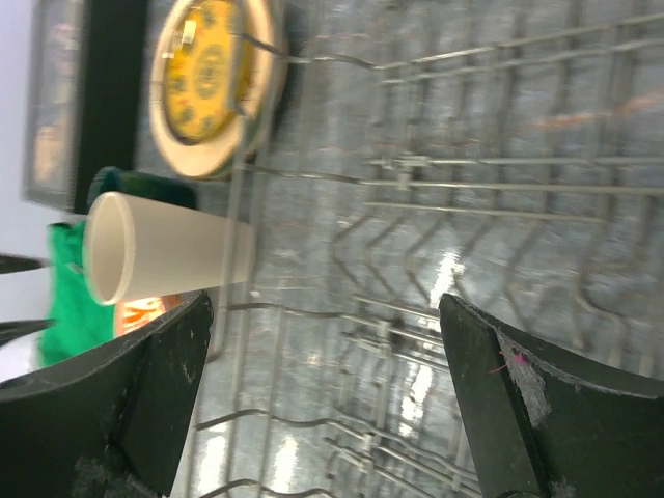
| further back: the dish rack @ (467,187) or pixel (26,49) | pixel (26,49) |
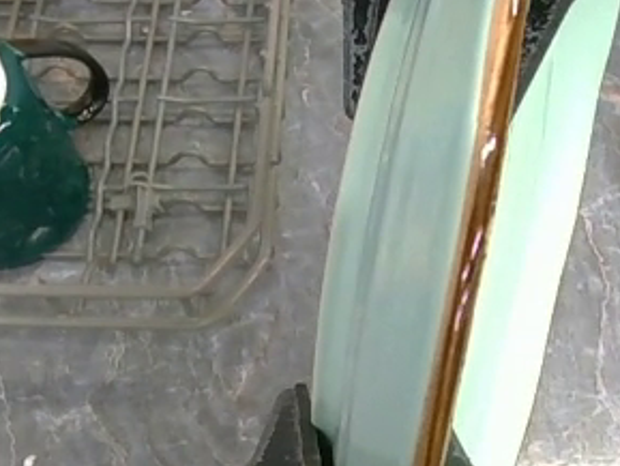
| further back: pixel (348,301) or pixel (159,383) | pixel (159,383) |
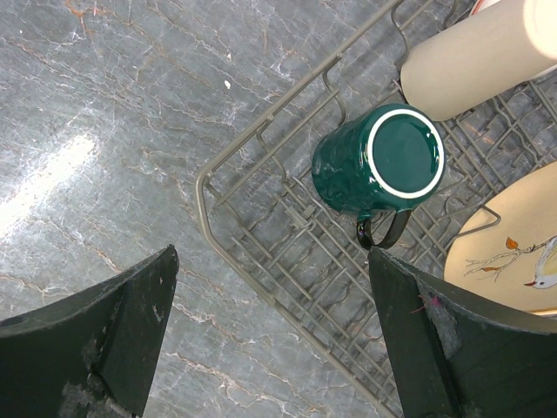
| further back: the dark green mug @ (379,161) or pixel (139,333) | dark green mug @ (379,161) |
